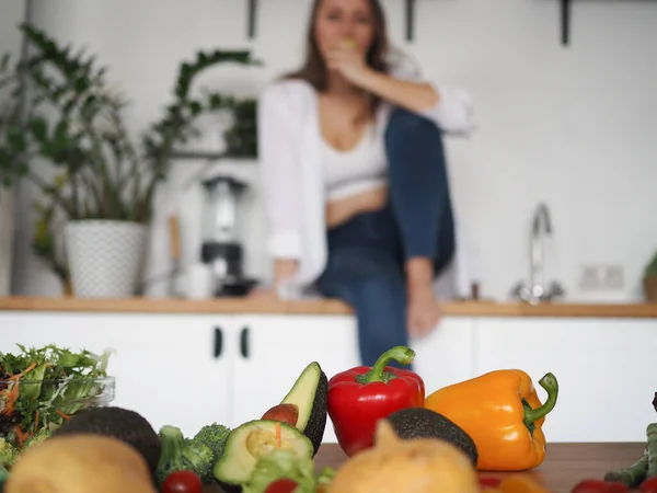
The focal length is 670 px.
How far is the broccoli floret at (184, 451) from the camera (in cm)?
45.3
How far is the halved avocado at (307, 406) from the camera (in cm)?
54.9
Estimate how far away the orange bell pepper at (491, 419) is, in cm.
61.9
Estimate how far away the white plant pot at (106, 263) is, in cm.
183.4
